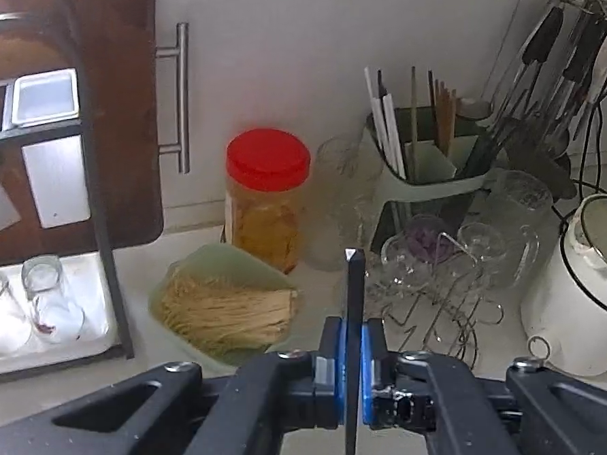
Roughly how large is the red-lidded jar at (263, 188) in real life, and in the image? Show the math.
Real span ≈ 14.5 cm
Edges: (256, 256), (271, 128)
Apparent span = √((271 − 256)² + (256 − 128)²) = 129 px
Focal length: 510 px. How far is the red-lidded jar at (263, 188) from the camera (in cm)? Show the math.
Distance = focal length × real span / apparent span = 510 × 14.5 / 129 = 57.3 cm
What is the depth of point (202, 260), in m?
0.541
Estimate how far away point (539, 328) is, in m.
0.599
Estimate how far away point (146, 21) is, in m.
0.405
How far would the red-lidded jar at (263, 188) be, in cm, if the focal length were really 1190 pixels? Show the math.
Distance = focal length × real span / apparent span = 1190 × 14.5 / 129 = 133.8 cm
